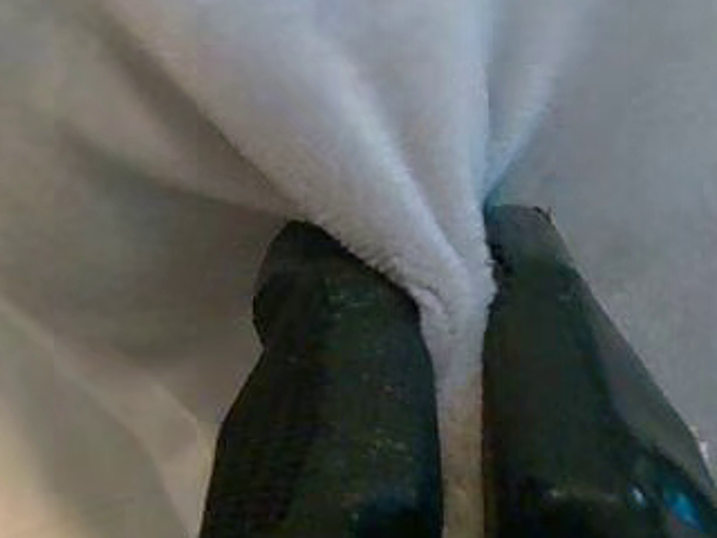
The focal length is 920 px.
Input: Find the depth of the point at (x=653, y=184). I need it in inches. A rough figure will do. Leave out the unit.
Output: 4
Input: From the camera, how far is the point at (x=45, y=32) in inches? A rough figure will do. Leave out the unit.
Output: 5
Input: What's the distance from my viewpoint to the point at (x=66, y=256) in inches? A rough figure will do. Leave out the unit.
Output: 5
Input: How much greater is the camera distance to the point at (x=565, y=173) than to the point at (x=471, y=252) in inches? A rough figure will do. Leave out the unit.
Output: 1
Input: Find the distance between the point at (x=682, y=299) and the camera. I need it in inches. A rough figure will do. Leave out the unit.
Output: 4
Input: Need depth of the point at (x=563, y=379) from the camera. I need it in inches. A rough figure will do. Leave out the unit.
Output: 3
